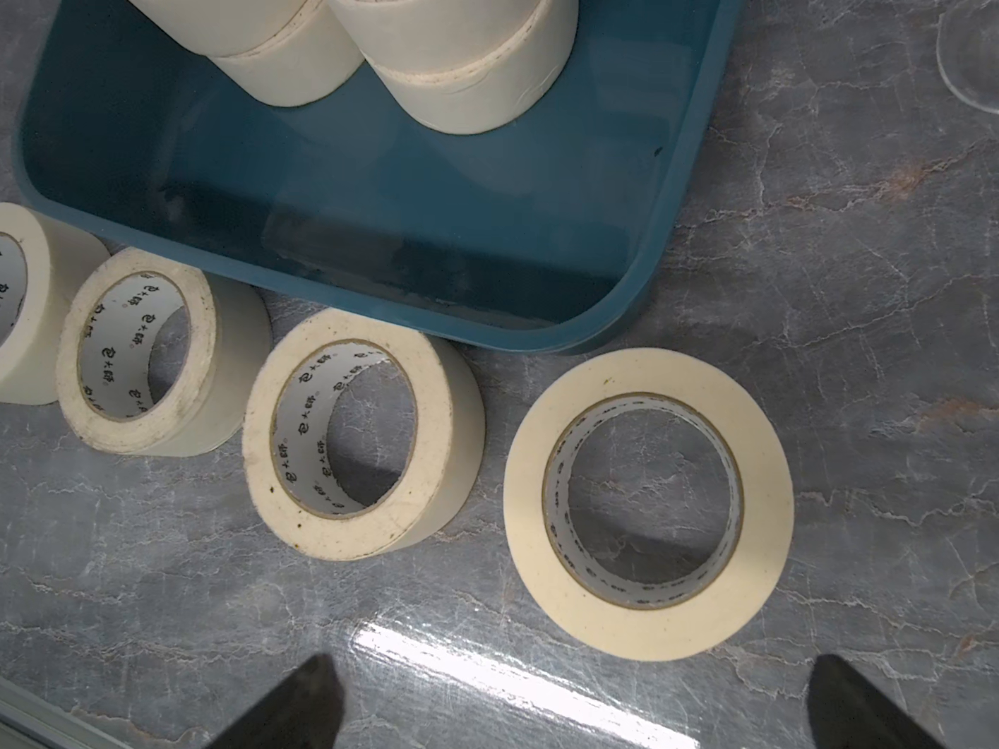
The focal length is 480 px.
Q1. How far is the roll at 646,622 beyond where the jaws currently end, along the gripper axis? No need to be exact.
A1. around 68mm

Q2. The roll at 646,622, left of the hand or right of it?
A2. right

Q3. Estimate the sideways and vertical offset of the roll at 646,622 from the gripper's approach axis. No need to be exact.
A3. 29mm to the right; 62mm down

